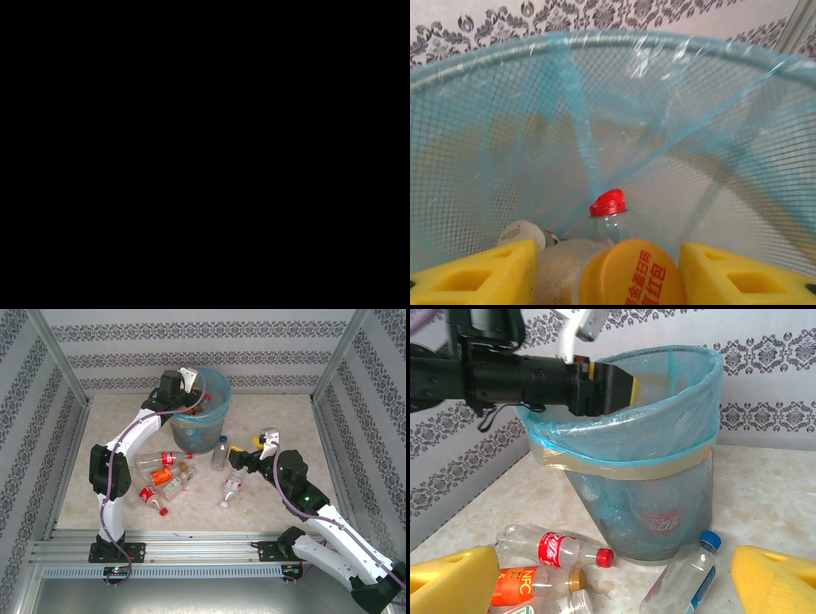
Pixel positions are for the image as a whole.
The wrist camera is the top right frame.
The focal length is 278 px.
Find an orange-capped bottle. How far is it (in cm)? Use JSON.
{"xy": [628, 282], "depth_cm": 7.5}
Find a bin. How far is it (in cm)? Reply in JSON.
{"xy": [702, 124], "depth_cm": 16.7}
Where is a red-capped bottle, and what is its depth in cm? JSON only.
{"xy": [609, 208], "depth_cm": 21.3}
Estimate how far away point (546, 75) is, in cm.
14.6
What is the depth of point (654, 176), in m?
0.210
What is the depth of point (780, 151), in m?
0.151
